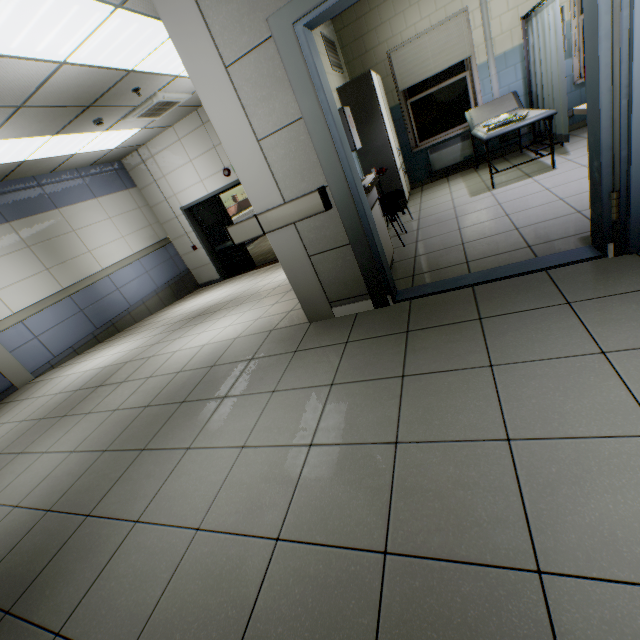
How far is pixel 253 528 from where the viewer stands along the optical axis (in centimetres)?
154

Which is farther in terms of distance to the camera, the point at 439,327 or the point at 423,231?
the point at 423,231

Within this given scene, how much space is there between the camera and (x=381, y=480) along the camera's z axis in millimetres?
1483

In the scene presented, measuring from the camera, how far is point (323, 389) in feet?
7.32

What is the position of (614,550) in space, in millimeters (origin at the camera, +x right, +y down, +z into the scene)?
(905, 708, 983)

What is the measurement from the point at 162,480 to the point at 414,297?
2.34 meters

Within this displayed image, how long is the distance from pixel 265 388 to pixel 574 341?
202 centimetres

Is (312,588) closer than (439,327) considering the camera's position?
Yes

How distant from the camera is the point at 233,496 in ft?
5.73

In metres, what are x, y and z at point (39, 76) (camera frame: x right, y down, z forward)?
(-3.13, -2.72, 3.57)

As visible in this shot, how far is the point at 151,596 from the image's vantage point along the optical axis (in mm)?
1448

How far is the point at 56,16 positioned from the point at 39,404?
178 inches

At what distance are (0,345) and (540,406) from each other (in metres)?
7.81

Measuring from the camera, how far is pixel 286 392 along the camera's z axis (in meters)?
2.38

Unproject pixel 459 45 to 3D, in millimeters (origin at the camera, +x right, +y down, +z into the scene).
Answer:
(2377, -4678, 5453)

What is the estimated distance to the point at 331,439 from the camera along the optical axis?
1.82 m

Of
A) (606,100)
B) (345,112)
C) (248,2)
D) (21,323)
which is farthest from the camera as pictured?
(21,323)

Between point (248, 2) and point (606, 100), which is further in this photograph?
point (248, 2)

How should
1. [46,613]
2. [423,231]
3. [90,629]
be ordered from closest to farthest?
[90,629] < [46,613] < [423,231]

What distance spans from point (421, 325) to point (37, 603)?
2760 millimetres

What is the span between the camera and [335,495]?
1511 mm

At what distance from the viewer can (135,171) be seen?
852cm

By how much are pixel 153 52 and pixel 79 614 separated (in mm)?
5653
